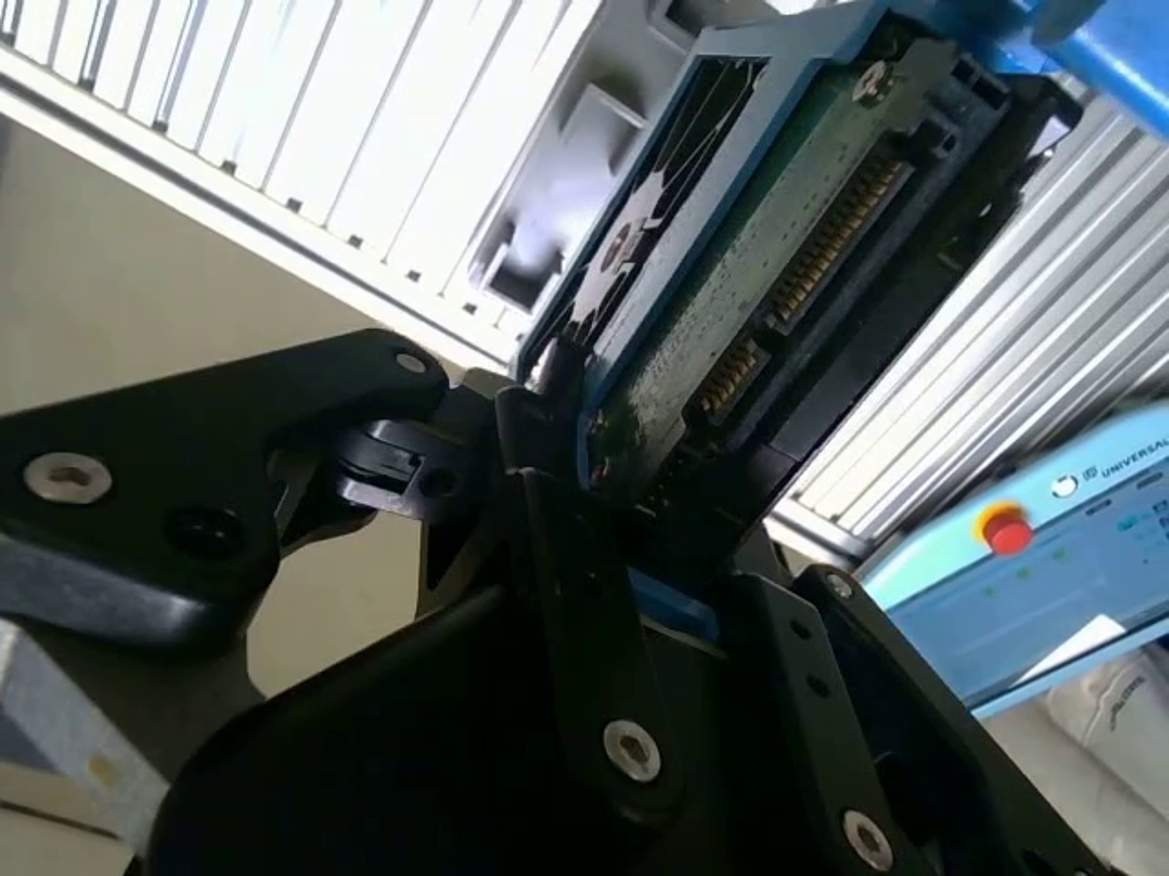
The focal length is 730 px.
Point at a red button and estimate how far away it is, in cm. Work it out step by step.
Pixel: (1009, 533)
Opposite edges: (993, 515), (1020, 550)
Apparent span = sqrt((1020 - 993)^2 + (550 - 515)^2) = 44 px
Real span ≈ 3.0 cm
Distance from the camera = focal length * real span / apparent span = 730 * 3.0 / 44 = 49.8 cm
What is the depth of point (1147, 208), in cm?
43.6
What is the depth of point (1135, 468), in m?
0.484
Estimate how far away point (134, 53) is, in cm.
39.6
